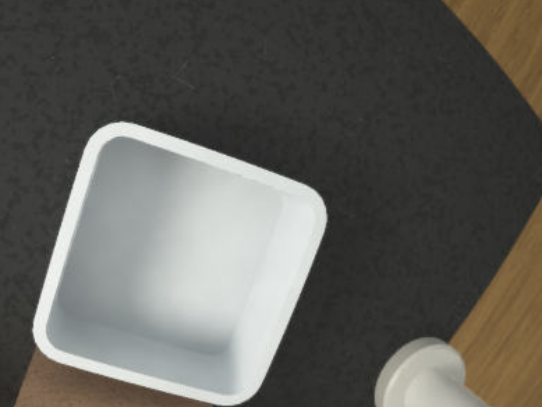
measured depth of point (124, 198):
33 cm
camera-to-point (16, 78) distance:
30 cm
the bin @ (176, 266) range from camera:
35 cm
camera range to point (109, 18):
32 cm
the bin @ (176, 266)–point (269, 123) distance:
12 cm
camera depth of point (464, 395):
36 cm
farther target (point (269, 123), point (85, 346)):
Point (269, 123)
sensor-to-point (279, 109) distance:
36 cm
